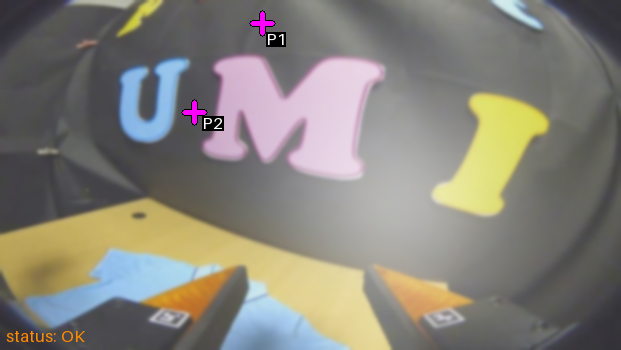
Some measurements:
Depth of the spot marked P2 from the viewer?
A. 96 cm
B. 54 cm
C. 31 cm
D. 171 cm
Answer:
B. 54 cm
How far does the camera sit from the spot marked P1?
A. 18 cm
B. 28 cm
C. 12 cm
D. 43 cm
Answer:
D. 43 cm
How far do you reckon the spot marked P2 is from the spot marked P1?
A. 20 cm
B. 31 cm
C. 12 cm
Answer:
B. 31 cm
